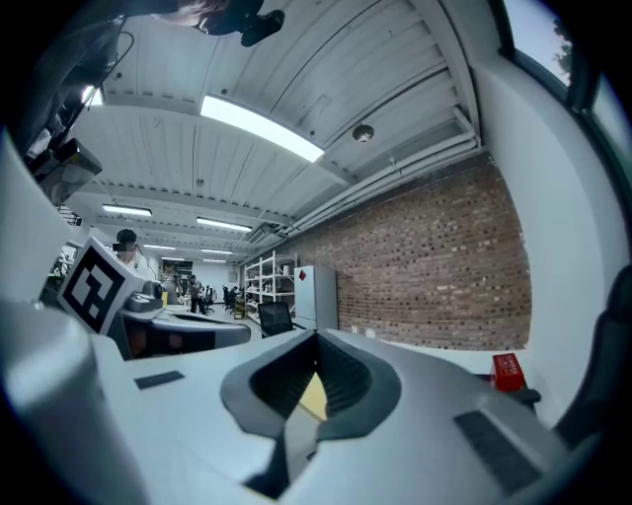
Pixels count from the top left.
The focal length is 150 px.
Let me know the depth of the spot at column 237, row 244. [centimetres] 438.1
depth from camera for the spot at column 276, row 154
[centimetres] 167.0
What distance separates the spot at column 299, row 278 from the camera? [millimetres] 2388
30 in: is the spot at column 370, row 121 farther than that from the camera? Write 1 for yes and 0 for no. 1
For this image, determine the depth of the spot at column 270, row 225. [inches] 144.8
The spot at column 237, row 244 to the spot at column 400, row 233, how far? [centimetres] 445.3
